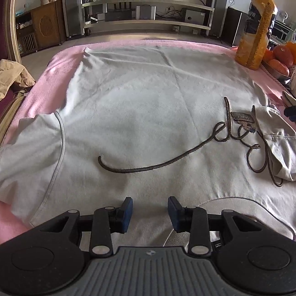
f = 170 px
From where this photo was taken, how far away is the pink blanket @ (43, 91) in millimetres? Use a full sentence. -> The pink blanket @ (43, 91) lies at roughly 290 millimeters from the camera.
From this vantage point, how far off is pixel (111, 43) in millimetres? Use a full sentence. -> The z-distance from the camera to pixel (111, 43) is 458 millimeters.
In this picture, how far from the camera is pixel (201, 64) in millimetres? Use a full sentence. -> Pixel (201, 64) lies at roughly 383 millimeters from the camera.
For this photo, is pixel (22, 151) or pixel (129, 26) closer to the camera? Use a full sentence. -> Of pixel (22, 151) and pixel (129, 26), the lower depth value goes to pixel (22, 151).
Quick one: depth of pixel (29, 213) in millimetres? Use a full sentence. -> From the viewpoint of this photo, pixel (29, 213) is 137 millimeters away.
